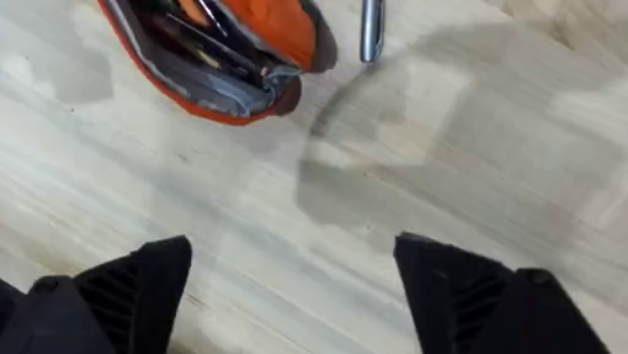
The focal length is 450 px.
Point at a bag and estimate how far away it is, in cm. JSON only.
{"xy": [223, 51], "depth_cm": 32.0}
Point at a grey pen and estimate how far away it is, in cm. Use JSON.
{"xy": [376, 22], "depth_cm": 31.1}
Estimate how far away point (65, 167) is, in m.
0.428
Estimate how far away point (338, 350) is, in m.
0.418
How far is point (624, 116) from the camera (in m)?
0.300
